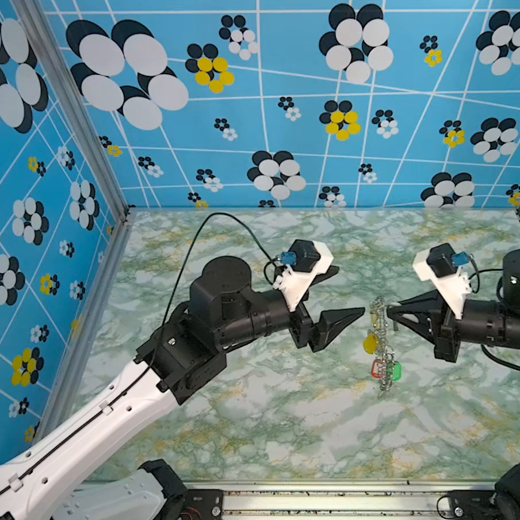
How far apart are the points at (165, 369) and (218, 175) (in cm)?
78.3
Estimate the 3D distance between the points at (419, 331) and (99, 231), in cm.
93.3
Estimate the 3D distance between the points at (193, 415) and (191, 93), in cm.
71.7
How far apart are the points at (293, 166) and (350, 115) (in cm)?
20.7
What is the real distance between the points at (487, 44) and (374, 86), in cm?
24.6
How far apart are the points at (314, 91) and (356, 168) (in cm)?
26.4
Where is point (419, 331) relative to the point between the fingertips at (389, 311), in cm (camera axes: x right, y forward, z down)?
3.7, -2.4, 2.4
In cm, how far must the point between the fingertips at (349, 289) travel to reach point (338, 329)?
6.5
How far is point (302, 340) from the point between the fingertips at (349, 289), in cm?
10.8
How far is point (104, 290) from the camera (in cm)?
107.8
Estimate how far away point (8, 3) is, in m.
0.795
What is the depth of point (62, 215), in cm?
98.3
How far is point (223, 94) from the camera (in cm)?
99.9
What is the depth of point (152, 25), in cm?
87.1
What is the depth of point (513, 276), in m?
0.476
